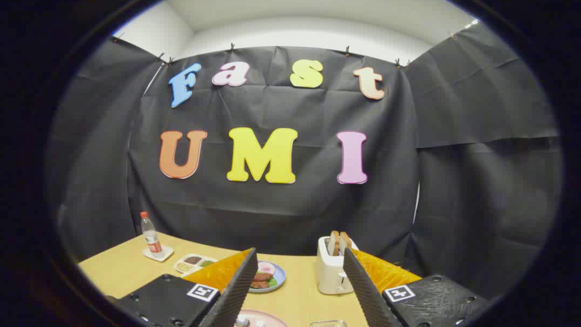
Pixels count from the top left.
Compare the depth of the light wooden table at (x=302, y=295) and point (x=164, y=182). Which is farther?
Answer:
point (x=164, y=182)
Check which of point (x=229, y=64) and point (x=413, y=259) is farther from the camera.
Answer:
point (x=229, y=64)
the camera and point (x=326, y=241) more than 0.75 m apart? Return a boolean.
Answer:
false
